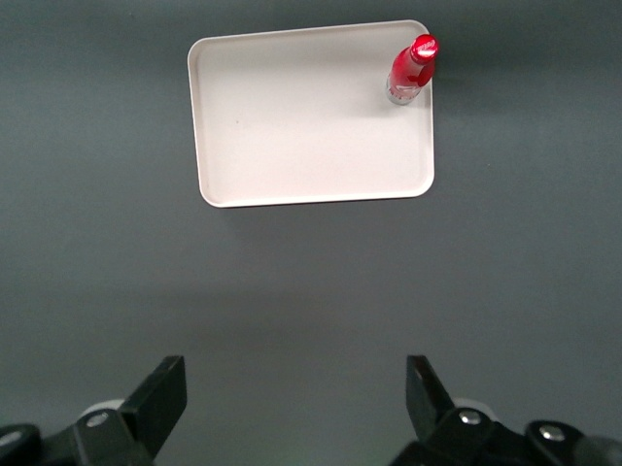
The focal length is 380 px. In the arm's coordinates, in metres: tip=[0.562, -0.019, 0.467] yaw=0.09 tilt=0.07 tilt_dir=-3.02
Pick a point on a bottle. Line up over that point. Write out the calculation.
Bottle: at (411, 73)
Where the gripper would land: (330, 228)
Error right in the image ~ 0.106 m
Error up in the image ~ 0.206 m
Image right, in the arm's axes = (cos(yaw), sin(yaw)) = (cos(0.09), sin(0.09)) = (0.996, 0.090)
Image up, in the arm's axes = (-sin(yaw), cos(yaw)) = (-0.090, 0.996)
Move = error right * image right + error up * image up = 0.106 * (0.996, 0.090) + 0.206 * (-0.090, 0.996) = (0.087, 0.215) m
New position = tip + move = (0.562, -0.019) + (0.087, 0.215) = (0.649, 0.196) m
Distance to move = sqrt(0.087**2 + 0.215**2) = 0.232 m
Lined up before moving (within 0.02 m)? 0.232 >= 0.02, so no
